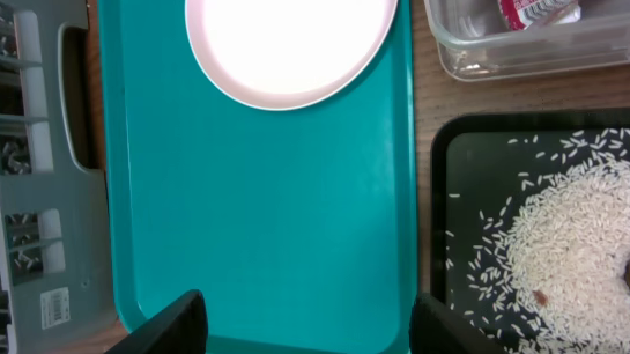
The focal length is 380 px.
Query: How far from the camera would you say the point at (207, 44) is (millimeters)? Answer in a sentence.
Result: Its depth is about 330 millimetres.
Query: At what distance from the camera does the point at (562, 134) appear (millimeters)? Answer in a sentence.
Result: The camera is 260 millimetres from the point at (562, 134).
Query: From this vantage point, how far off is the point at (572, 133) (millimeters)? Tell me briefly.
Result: Estimated at 258 millimetres.
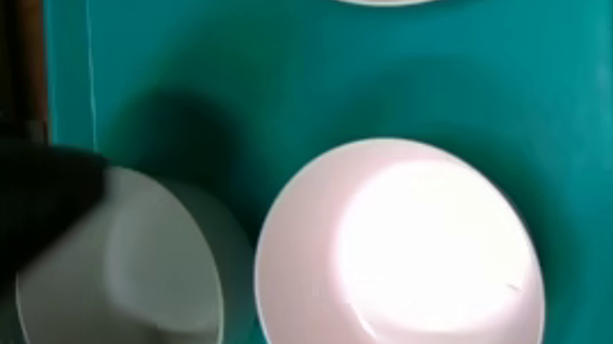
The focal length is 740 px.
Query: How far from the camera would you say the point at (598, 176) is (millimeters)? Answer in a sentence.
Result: Its depth is about 285 millimetres.
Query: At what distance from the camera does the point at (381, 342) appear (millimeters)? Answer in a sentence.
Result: The camera is 333 millimetres from the point at (381, 342).
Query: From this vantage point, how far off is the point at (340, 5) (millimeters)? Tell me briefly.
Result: Estimated at 337 millimetres.
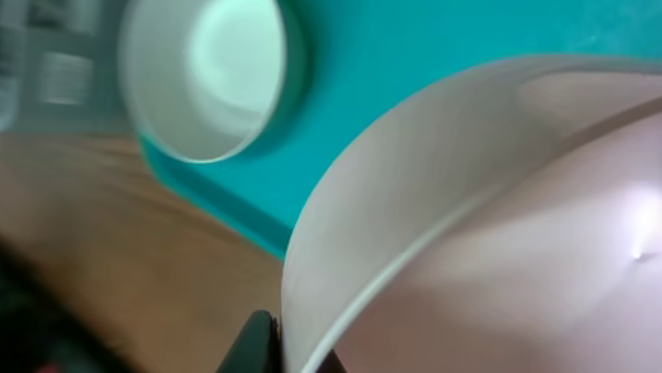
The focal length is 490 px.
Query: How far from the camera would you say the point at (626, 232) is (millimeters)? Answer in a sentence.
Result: Its depth is about 132 millimetres.
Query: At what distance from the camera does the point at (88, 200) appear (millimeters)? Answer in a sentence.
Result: The camera is 402 millimetres from the point at (88, 200).
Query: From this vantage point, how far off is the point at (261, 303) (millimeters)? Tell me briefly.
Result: Estimated at 328 millimetres.
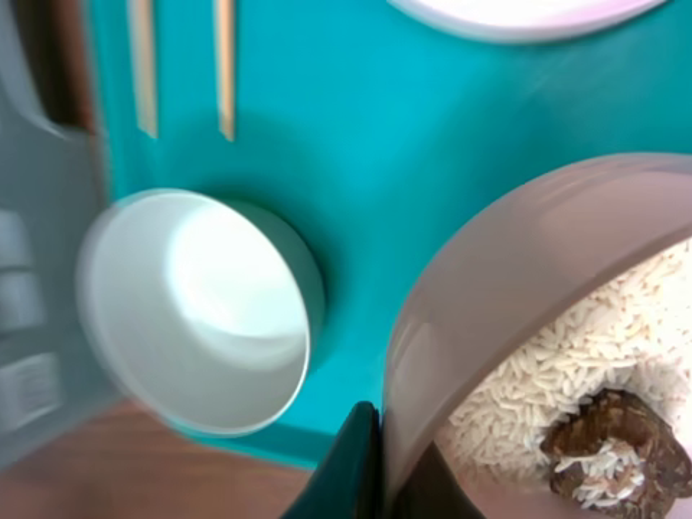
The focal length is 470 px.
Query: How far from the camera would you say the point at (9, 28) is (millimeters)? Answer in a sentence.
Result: Its depth is about 238 millimetres.
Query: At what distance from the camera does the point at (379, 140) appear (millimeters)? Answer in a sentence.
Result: The camera is 220 millimetres from the point at (379, 140).
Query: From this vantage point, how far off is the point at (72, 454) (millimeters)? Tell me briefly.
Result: Estimated at 361 millimetres.
